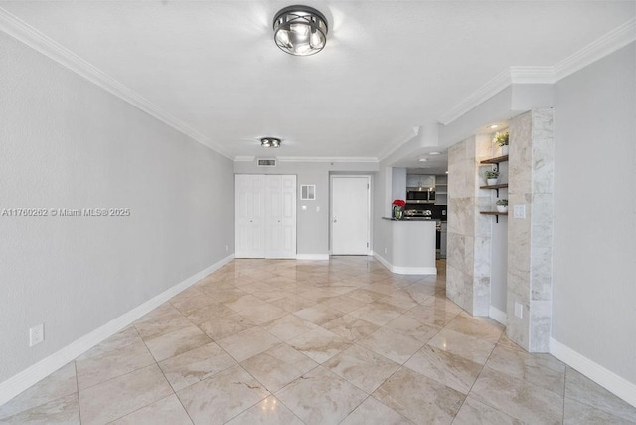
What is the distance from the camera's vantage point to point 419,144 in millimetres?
3711

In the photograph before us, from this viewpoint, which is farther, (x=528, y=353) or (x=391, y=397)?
(x=528, y=353)

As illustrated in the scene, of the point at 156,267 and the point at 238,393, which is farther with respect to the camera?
the point at 156,267

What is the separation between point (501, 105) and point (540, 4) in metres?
1.01

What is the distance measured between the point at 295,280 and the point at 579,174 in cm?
383

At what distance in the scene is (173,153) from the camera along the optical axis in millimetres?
3537

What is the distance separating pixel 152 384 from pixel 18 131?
6.56 feet

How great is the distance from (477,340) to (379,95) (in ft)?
8.75

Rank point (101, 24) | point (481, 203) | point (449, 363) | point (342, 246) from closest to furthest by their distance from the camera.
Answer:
point (101, 24) → point (449, 363) → point (481, 203) → point (342, 246)

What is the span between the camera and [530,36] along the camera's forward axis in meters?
1.72

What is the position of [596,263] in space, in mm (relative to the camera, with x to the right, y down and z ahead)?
(2073, 377, 1859)

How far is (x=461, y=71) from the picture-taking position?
85.7 inches

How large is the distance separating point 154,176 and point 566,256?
14.2ft

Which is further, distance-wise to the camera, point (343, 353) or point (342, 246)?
point (342, 246)

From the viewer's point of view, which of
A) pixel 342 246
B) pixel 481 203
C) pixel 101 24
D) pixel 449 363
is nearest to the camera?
pixel 101 24

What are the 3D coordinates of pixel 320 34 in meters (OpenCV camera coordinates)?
(0.02, -1.16, 1.63)

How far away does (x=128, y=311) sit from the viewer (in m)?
2.72

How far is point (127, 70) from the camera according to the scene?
222cm

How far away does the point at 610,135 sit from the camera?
1787mm

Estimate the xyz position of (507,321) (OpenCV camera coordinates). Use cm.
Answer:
(189, 109, 250)

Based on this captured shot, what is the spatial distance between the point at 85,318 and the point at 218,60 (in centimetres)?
251

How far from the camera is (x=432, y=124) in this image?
3551 millimetres

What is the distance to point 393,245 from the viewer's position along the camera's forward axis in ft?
16.5
